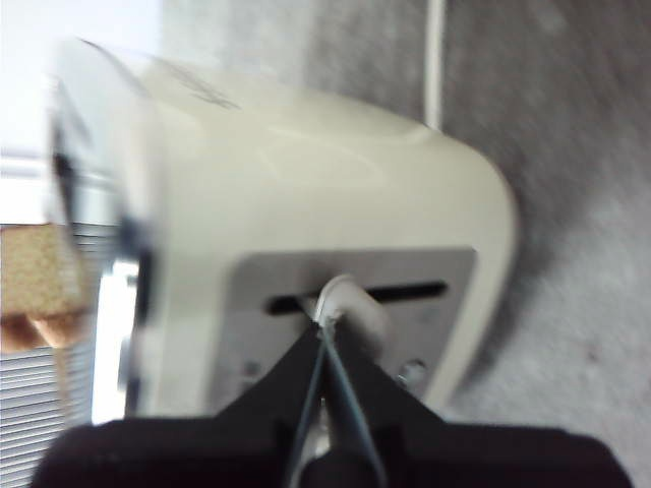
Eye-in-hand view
So how far away from us is the button at pixel [351, 301] in this picture in cm?
14.2
How much distance separates the camera from pixel [262, 217] in cm?
13.4
Is pixel [81, 366] more remote from the camera than pixel [320, 221]?
Yes.
Estimate how far from the lens pixel [401, 165] is. Measure in cm.
17.2
I want to know how far the button at pixel [351, 301] is from pixel [158, 257]. Measure in cm.
5.7
Looking at this photo, what's the depth of pixel [158, 257] in cm?
12.1
Tell me the distance between pixel [81, 366] and pixel [594, 455]. Measure in cm.
17.3
